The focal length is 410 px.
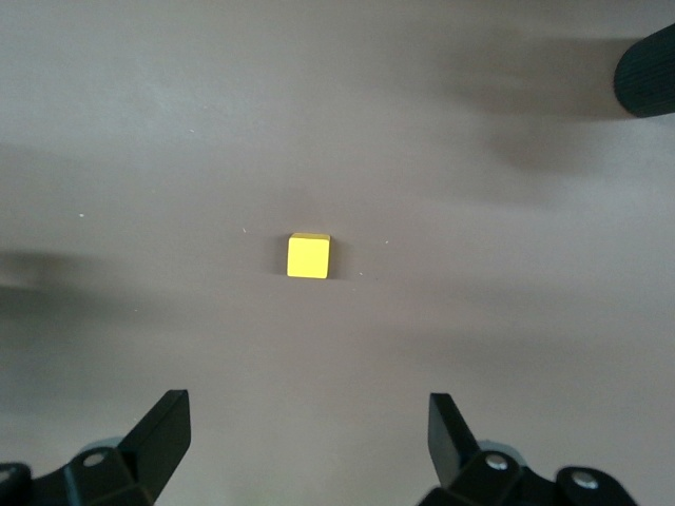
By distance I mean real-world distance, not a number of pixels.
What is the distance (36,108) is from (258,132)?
290 millimetres

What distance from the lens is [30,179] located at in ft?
1.768

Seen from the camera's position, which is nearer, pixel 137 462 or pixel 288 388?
pixel 137 462

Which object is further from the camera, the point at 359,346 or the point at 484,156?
the point at 359,346

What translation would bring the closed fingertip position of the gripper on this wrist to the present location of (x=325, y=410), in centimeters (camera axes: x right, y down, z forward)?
(-1.1, 16.9, 43.2)

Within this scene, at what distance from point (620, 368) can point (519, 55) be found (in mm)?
456

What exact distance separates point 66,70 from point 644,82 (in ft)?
2.282

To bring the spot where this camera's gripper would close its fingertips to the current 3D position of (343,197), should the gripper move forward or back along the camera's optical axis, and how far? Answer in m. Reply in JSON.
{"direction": "forward", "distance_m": 0.377}

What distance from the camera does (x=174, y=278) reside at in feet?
1.844

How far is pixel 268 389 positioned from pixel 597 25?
25.39 inches

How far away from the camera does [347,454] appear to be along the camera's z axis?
609 mm

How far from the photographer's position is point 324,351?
1.902 feet

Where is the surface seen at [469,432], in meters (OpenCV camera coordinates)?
(0.038, 0.053, 0.120)

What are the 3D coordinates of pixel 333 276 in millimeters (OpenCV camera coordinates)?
(-9, 30, 560)

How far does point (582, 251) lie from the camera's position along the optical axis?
551 mm

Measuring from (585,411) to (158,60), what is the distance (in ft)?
2.499

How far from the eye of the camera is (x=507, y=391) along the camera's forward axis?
0.588 metres

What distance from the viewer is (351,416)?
59.7cm

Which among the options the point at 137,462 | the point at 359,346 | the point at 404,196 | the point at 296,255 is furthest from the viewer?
the point at 359,346

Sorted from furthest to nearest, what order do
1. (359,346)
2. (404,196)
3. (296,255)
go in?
(359,346) → (404,196) → (296,255)

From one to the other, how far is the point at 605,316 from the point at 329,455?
0.446 m

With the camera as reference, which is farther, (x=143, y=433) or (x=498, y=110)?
(x=498, y=110)

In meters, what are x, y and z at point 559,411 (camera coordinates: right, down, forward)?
(0.321, 0.230, 0.593)

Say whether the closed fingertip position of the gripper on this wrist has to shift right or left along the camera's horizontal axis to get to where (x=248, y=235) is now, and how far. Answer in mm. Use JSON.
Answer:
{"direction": "left", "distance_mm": 113}

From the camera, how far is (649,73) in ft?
1.472

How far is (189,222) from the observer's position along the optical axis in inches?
21.57

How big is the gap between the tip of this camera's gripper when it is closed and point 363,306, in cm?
40.6
